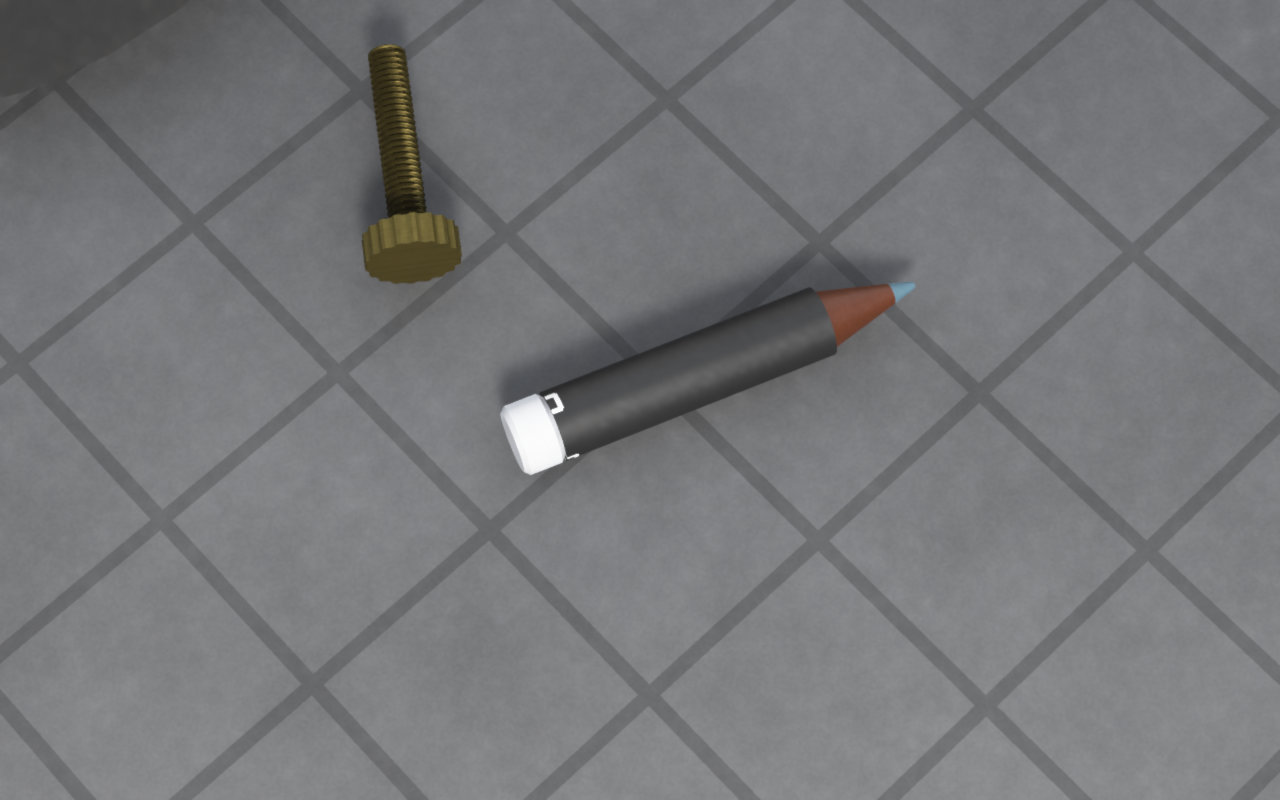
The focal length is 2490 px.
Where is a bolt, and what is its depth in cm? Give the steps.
Pixel: (408, 224)
Opposite edges: (384, 45), (416, 281)
Apparent size = √((416 - 384)² + (281 - 45)²) = 238 px
Physical size ≈ 4.9 cm
Distance = focal length · physical size / apparent size = 2490 · 4.9 / 238 = 51.3 cm
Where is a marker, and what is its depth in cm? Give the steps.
Pixel: (689, 372)
Opposite edges: (509, 443), (913, 284)
Apparent size = √((913 - 509)² + (443 - 284)²) = 434 px
Physical size ≈ 8.6 cm
Distance = focal length · physical size / apparent size = 2490 · 8.6 / 434 = 49.3 cm
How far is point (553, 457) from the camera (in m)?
0.474
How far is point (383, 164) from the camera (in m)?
0.496
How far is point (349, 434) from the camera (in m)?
0.486
